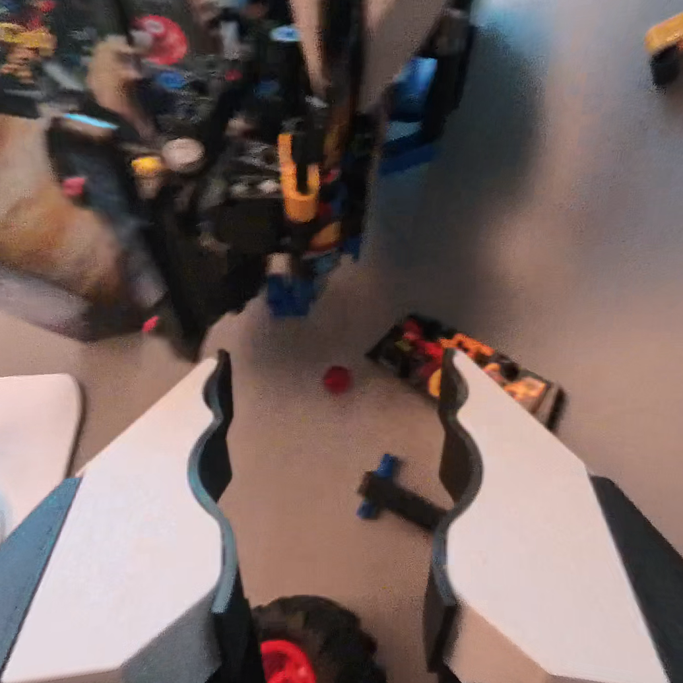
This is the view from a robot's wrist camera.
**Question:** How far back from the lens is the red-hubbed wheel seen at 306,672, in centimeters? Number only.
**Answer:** 14.5

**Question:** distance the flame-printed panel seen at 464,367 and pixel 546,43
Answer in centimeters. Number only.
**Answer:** 14.7

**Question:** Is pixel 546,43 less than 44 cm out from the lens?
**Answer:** Yes

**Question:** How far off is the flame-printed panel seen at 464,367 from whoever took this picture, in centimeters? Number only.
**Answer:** 12.2

